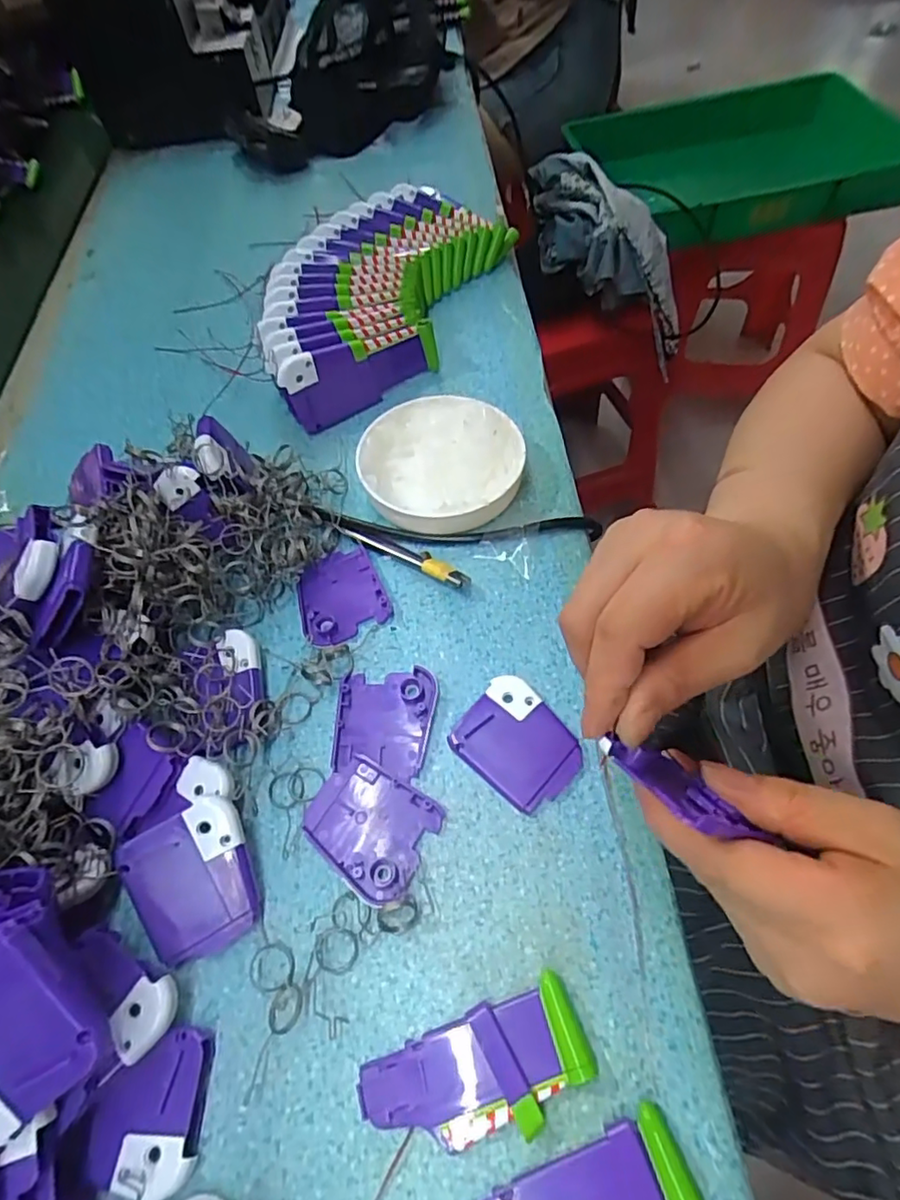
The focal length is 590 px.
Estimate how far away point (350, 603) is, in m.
0.352
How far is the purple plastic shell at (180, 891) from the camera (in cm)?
26.7
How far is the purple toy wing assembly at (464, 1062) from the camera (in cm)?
23.1
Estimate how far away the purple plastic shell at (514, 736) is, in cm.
30.1
